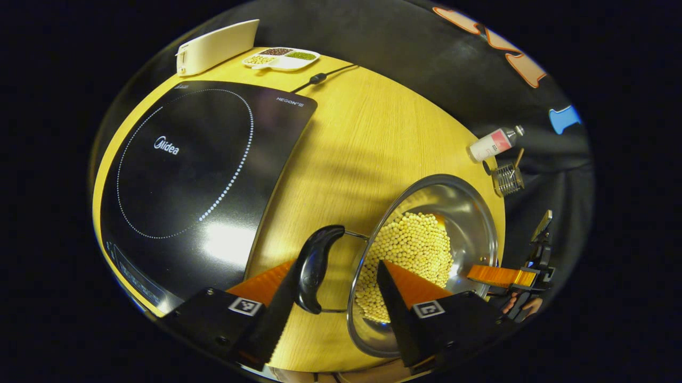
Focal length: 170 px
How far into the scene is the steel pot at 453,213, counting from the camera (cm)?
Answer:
Looking through the camera, the steel pot at 453,213 is about 21.8 centimeters away.
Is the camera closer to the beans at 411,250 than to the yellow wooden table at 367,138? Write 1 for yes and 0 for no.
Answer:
1
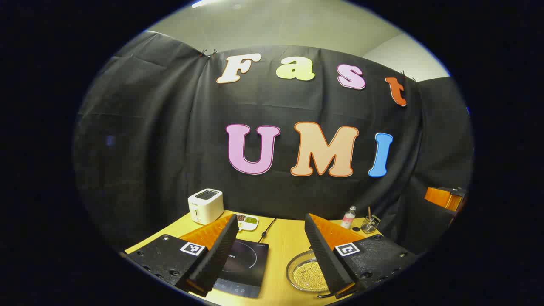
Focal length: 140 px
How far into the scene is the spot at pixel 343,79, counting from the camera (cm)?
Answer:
Looking through the camera, the spot at pixel 343,79 is about 59.1 centimeters away.
